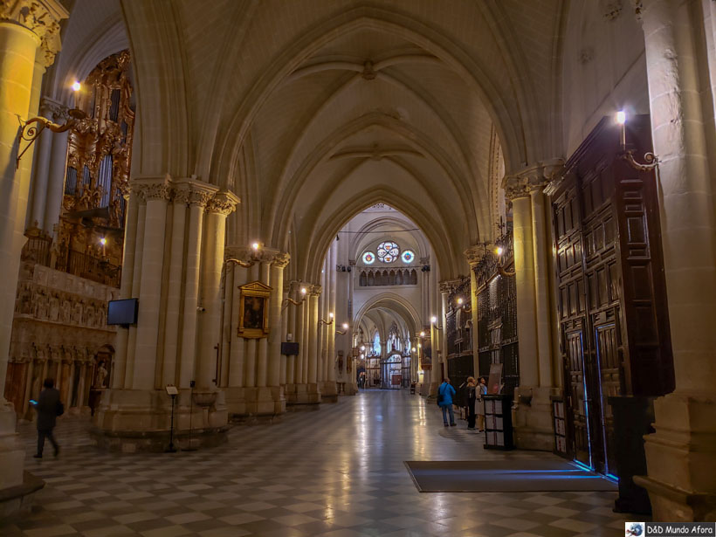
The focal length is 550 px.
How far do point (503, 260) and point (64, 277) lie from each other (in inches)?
512

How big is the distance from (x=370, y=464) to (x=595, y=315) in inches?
156

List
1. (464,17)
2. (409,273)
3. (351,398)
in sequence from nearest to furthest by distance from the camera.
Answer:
(464,17), (351,398), (409,273)

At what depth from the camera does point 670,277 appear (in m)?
4.77

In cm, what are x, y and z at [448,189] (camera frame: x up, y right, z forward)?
(337, 383, 2341)

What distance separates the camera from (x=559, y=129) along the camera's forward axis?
11.3 m

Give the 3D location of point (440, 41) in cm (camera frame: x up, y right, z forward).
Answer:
(545, 198, 1325)

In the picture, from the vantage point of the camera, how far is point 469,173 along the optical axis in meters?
18.4

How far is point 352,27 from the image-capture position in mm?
13641

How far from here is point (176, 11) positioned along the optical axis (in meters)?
11.2

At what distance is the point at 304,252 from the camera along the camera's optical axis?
26297 millimetres

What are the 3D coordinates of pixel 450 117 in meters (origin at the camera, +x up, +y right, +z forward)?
(4.90, 2.99, 17.91)

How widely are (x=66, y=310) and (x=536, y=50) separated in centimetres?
1491

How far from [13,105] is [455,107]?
14.3 meters

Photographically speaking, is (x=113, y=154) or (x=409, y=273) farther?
(x=409, y=273)

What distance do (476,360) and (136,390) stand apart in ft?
38.0

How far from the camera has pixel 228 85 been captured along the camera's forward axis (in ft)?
40.1

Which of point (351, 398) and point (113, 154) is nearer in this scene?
point (113, 154)

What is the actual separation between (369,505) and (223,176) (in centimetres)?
862

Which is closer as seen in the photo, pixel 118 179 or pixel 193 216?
pixel 193 216

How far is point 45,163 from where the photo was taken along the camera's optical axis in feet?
54.0

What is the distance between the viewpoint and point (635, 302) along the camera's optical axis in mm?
5816

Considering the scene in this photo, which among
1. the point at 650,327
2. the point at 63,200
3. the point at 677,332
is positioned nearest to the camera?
the point at 677,332
